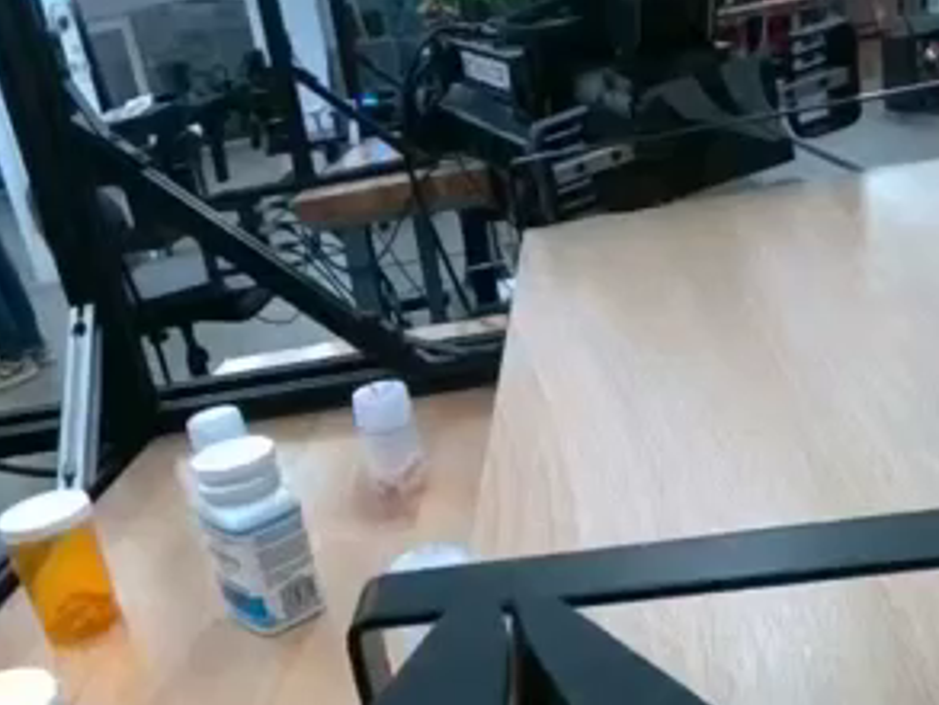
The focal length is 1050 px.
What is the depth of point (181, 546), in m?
0.604
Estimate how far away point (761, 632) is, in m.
0.153
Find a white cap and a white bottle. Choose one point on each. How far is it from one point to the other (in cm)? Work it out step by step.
White cap: at (56, 511), depth ≈ 50.3 cm
White bottle: at (254, 530), depth ≈ 46.7 cm
Gap in the image plane ≈ 10.2 cm
Depth gap = 50.3 − 46.7 = 3.6 cm
Distance = √(gap in the image plane² + depth gap²) = √(10.2² + 3.6²) = 10.8 cm
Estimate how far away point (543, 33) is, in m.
0.589
